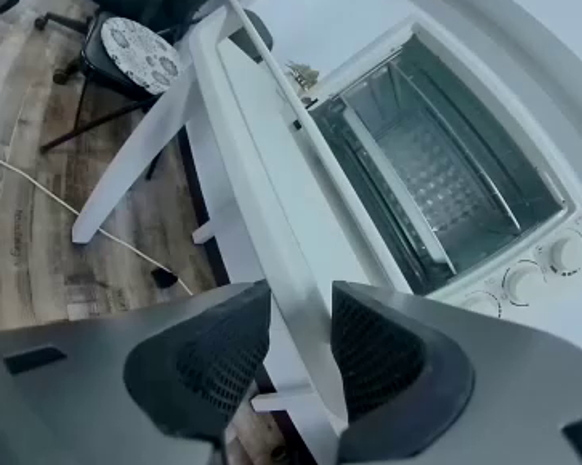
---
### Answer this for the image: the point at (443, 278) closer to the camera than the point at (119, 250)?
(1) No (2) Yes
2

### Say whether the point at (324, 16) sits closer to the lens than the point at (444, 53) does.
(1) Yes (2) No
2

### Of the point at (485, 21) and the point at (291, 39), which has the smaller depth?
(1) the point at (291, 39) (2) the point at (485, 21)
2

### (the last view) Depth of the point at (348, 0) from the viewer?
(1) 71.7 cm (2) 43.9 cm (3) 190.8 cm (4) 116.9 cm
1

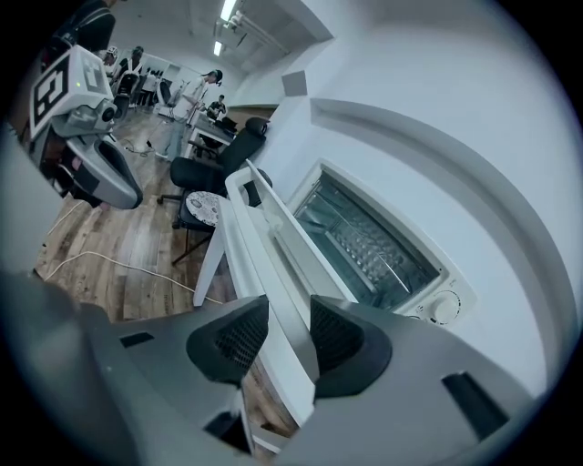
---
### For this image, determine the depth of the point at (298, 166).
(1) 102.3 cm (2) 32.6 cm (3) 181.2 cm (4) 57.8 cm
1

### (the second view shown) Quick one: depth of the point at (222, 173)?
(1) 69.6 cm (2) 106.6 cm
2

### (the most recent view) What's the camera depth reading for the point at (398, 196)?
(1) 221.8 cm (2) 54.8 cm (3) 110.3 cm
2

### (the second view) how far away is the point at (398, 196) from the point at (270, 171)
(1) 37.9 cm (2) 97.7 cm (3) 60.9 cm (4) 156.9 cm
2

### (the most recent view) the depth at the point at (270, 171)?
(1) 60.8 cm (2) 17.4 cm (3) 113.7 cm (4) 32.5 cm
3

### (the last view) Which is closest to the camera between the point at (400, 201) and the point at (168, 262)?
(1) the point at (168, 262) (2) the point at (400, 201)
2

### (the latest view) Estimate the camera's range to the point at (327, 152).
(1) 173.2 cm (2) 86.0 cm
2

